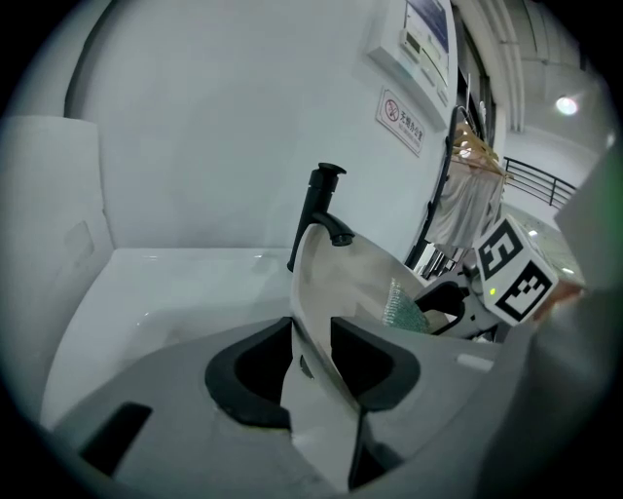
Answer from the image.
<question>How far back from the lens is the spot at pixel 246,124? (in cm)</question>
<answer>20.1 cm</answer>
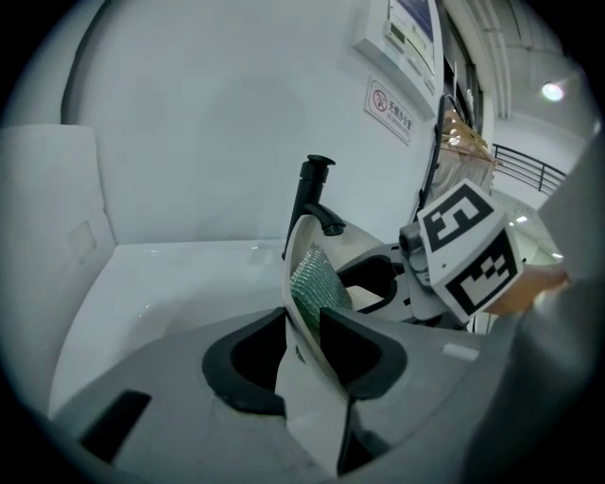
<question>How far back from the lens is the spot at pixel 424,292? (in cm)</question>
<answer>8.8 cm</answer>
